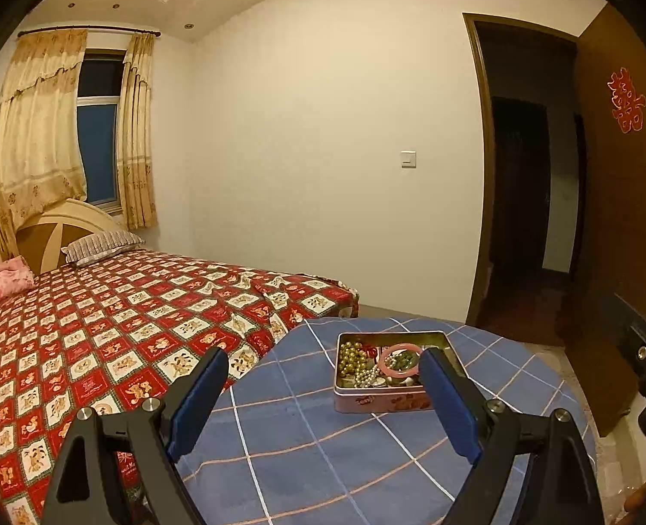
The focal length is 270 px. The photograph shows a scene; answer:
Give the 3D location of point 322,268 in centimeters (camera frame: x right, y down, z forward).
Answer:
(-0.6, 4.0, 183.5)

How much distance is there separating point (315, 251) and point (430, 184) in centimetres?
87.6

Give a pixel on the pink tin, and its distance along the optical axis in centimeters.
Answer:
(380, 399), 32.3 centimeters

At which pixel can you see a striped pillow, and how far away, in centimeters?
[100, 247], 130.7 centimeters

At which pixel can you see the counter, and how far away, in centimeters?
(319, 453), 26.6 centimeters

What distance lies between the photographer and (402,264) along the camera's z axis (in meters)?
1.570

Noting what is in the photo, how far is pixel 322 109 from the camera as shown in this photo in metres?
1.537

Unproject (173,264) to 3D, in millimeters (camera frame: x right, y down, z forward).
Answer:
(-714, -1, 1125)

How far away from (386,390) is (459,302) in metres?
1.376

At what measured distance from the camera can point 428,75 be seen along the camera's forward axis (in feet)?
3.872

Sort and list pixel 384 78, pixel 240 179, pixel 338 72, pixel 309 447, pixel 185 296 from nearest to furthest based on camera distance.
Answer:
1. pixel 309 447
2. pixel 185 296
3. pixel 384 78
4. pixel 338 72
5. pixel 240 179

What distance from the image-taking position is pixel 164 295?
2.501 ft

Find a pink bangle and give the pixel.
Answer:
(399,359)

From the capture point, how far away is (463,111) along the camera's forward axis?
115.7 centimetres

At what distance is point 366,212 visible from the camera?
1.591 metres

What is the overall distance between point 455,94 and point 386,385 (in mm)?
1540

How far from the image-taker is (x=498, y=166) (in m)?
2.379

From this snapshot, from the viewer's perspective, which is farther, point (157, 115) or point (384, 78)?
point (157, 115)

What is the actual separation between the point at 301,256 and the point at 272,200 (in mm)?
470

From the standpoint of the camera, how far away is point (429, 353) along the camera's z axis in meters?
0.107

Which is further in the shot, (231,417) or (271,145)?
(271,145)

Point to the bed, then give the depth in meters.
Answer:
(104, 316), 0.598 meters
